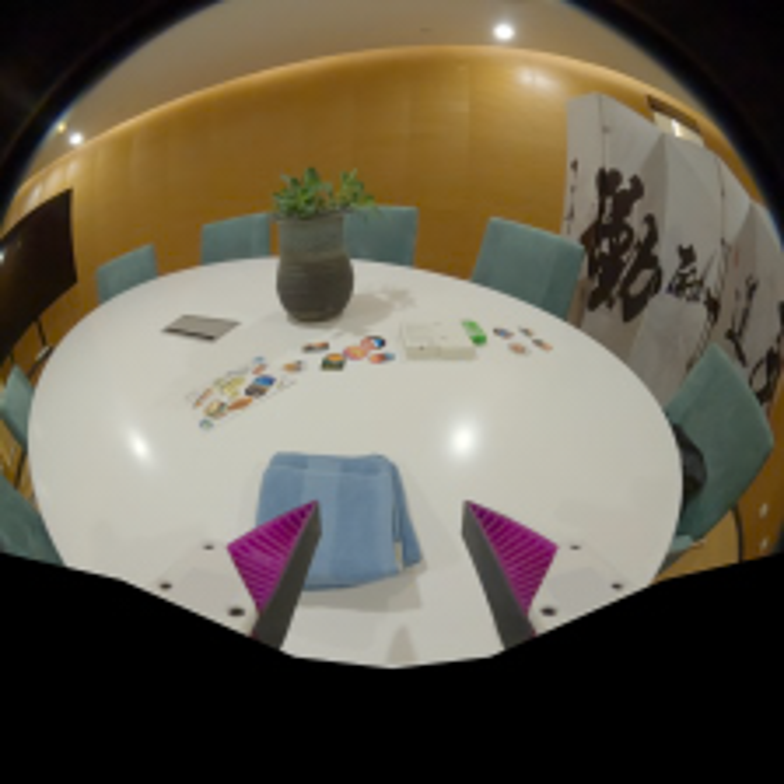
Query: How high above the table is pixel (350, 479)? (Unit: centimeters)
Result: 3.0 centimeters
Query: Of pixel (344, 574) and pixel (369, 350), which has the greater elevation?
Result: pixel (344, 574)
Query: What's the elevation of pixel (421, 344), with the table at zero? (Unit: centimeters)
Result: 2.8 centimeters
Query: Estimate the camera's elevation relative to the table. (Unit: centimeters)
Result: 35.0 centimeters
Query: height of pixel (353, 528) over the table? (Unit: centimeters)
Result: 3.2 centimeters
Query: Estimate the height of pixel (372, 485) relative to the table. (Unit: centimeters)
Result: 2.6 centimeters
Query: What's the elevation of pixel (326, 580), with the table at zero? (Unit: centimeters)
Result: 3.1 centimeters
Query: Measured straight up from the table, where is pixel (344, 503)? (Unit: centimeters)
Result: 2.9 centimeters
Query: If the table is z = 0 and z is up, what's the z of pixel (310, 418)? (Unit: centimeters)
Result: 0.0 centimeters
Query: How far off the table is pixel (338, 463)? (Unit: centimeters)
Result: 3.0 centimeters
